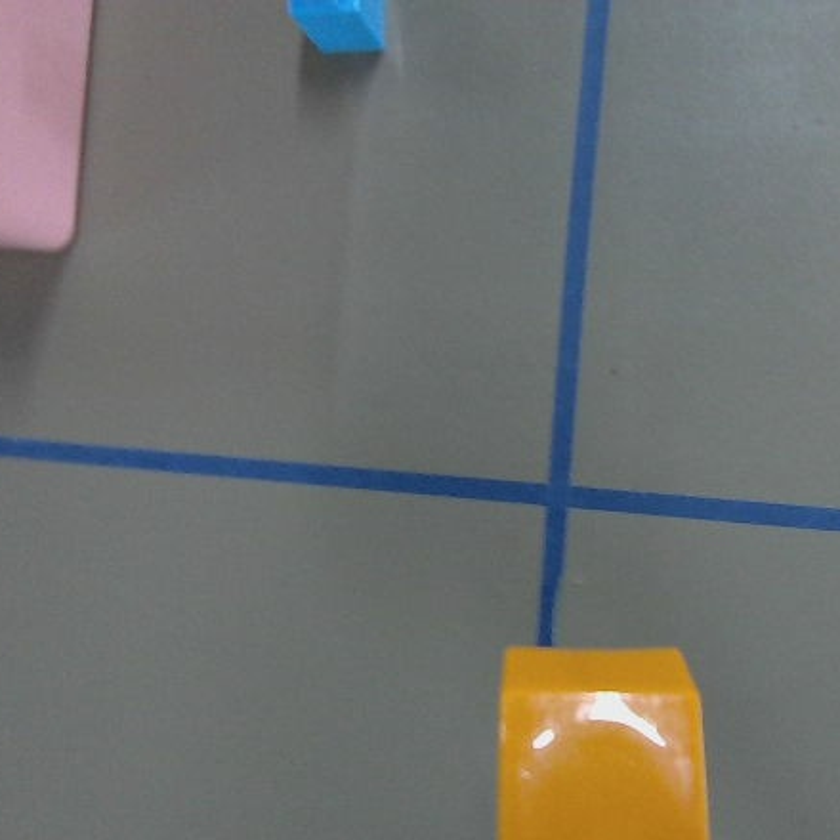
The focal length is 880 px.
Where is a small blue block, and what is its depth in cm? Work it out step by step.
Location: (350, 37)
Endpoints: (302, 26), (384, 26)
Span in the image = 384 - 302 = 82 px
Physical span: about 3.7 cm
Distance from the camera = focal length * physical span / span in the image = 880 * 3.7 / 82 = 39.7 cm
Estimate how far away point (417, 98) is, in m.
0.41
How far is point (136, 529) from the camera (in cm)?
42.8
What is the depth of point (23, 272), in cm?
43.4
